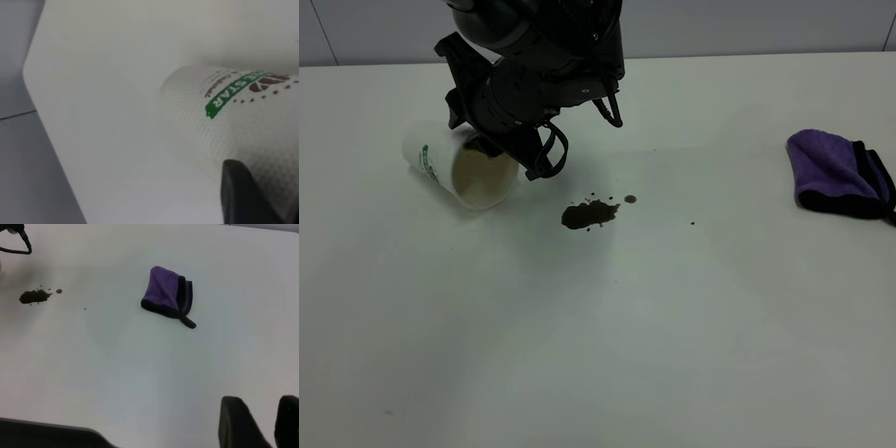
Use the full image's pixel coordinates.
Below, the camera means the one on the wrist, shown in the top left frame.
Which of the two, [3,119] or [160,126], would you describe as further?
[3,119]

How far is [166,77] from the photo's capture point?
0.284 meters

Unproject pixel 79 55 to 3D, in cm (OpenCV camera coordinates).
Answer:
(-10.1, -8.3, 39.6)

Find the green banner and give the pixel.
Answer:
[217,104]

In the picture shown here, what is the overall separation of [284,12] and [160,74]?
130 mm

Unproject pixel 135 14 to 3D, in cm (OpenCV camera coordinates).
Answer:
(-1.8, -10.4, 29.7)

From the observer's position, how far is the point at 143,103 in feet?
1.056

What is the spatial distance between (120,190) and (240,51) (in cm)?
27.0

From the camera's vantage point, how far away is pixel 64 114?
47.9cm

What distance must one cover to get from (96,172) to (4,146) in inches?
8.93

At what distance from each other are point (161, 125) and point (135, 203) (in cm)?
13.8

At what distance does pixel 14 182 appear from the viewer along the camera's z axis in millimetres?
538

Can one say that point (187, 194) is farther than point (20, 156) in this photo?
No

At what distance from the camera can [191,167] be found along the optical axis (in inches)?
11.49

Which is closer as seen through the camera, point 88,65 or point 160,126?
point 160,126

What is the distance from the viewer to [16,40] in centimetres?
50.9

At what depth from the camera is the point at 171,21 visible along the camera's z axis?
0.866ft

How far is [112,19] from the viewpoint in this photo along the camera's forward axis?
0.324 meters
